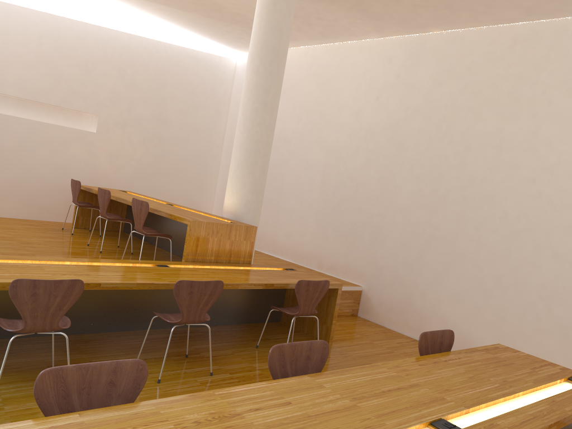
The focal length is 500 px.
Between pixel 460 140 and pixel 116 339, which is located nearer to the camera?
pixel 116 339

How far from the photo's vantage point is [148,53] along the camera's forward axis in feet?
25.3

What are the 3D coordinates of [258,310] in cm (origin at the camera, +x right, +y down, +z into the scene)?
(-28, 98, 506)

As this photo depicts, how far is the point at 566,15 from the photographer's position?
15.0 feet

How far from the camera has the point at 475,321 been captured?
5.01 m

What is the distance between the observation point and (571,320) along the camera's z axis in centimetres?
435

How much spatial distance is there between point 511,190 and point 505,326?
132cm

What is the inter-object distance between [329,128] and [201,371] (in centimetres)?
417

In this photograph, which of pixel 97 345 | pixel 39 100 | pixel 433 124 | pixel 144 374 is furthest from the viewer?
pixel 39 100

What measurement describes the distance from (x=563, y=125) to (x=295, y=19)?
341 cm

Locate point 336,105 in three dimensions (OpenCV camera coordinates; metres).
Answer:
(0.69, -1.49, 6.78)

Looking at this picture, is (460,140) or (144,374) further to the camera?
(460,140)

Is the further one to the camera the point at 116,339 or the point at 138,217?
the point at 138,217

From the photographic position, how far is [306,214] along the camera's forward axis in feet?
23.0

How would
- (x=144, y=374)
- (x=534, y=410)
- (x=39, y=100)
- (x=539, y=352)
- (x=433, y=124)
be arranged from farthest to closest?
1. (x=39, y=100)
2. (x=433, y=124)
3. (x=539, y=352)
4. (x=534, y=410)
5. (x=144, y=374)

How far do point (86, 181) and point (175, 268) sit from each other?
13.2 feet

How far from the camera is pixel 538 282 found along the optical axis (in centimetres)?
459

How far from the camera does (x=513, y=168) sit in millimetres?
4860

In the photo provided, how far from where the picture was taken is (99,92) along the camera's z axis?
7329 millimetres

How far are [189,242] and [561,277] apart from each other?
11.0 ft

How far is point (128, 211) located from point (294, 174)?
249 centimetres

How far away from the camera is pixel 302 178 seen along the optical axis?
23.5 feet

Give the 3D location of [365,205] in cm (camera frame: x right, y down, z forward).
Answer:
(100, -12, 624)
